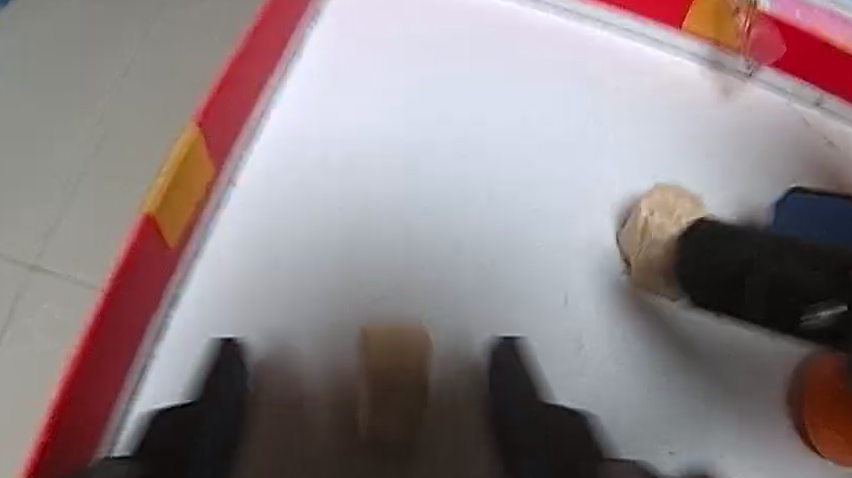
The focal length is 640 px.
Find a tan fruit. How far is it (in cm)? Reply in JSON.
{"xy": [394, 390], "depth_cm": 11.9}
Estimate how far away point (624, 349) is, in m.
0.141
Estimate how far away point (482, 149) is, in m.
0.171
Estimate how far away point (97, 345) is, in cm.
11.3
